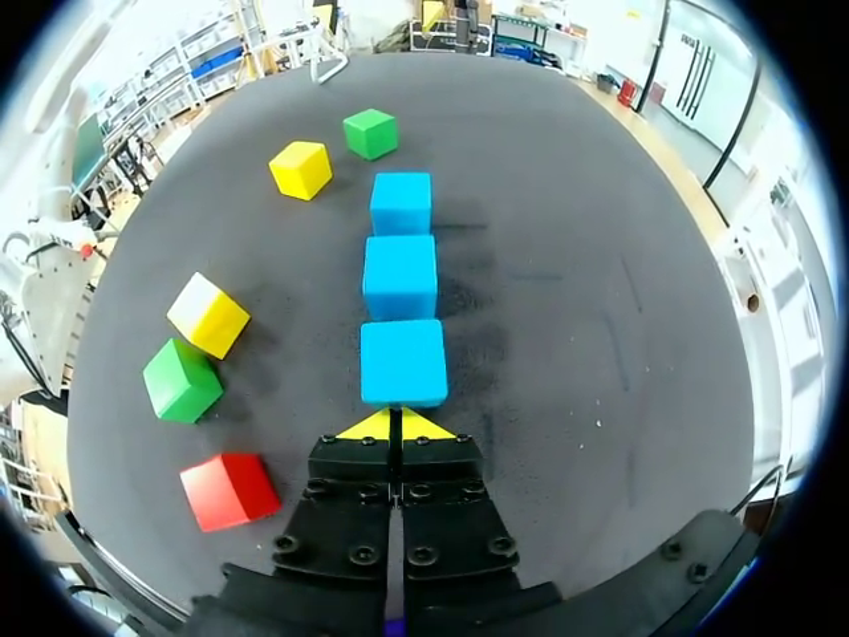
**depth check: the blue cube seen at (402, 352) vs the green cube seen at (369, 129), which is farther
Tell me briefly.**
Looks like the green cube.

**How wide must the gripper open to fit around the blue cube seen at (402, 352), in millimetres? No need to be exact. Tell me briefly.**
About 29 mm across.

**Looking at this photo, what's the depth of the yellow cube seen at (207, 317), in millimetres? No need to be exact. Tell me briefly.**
Approximately 109 mm.

